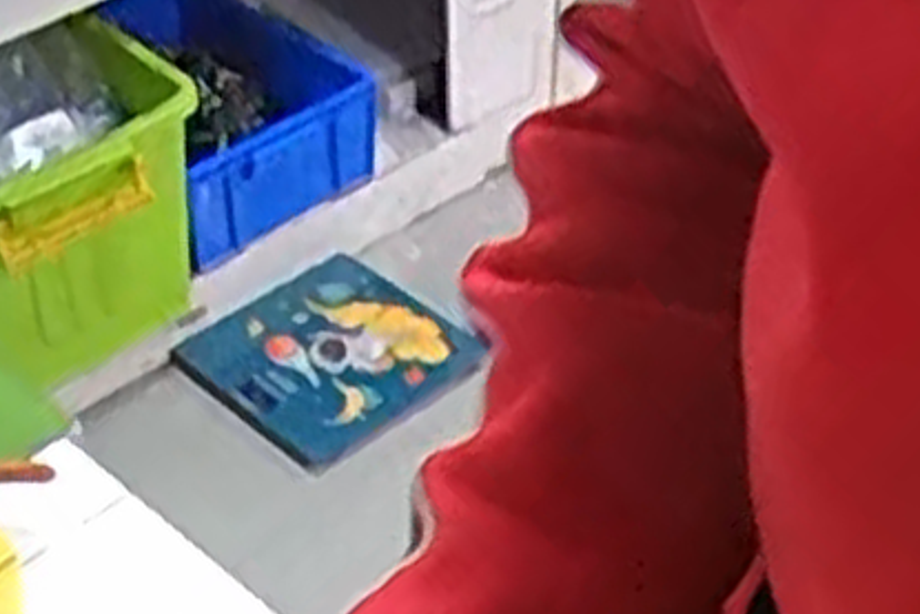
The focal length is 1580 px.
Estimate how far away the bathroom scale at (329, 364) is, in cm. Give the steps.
Edges: (172, 360), (484, 352)
Real size ≈ 36.6 cm
Size in the image = sqrt((484 - 172)^2 + (360 - 352)^2) = 312 px
Distance = focal length * real size / size in the image = 1580 * 36.6 / 312 = 185.3 cm
